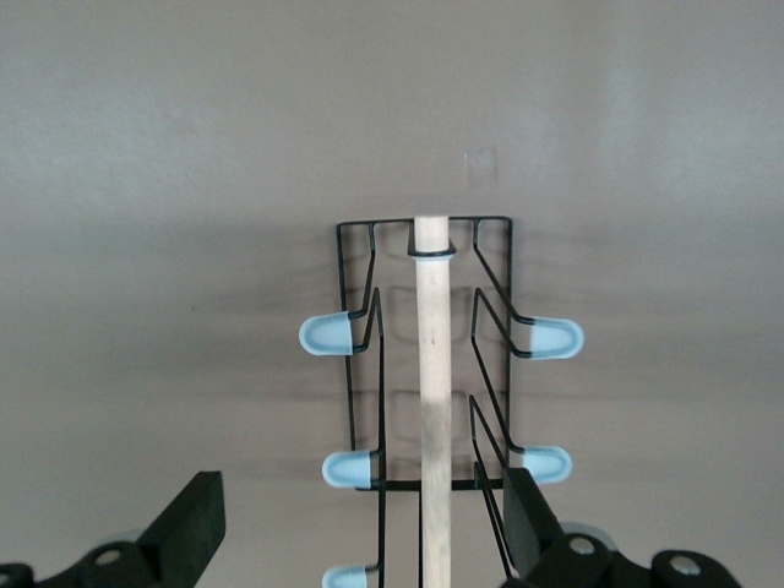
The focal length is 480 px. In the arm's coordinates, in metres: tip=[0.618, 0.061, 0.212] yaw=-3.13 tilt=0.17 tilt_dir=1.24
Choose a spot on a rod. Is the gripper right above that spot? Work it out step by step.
Rod: pixel (431, 393)
Going straight down, the gripper lands at: (397, 309)
Gap right in the picture ≈ 0.024 m
Gap up in the picture ≈ 0.011 m (measured in the arm's xy plane; from this camera angle, the point appears below the landing spot)
Picture right, in the arm's axes = (cos(yaw), sin(yaw)) = (cos(-3.13), sin(-3.13)) = (-1.000, -0.012)
Picture up, in the arm's axes = (-sin(yaw), cos(yaw)) = (0.012, -1.000)
Move = gap right × picture right + gap up × picture up = 0.024 × (-1.000, -0.012) + 0.011 × (0.012, -1.000) = (-0.024, -0.011) m
Target = tip + move = (0.618, 0.061) + (-0.024, -0.011) = (0.594, 0.050) m
Distance to move = √((-0.024)² + (-0.011)²) = 0.026 m
Lined up (within 0.02 m)? 0.026 ≥ 0.02, so no
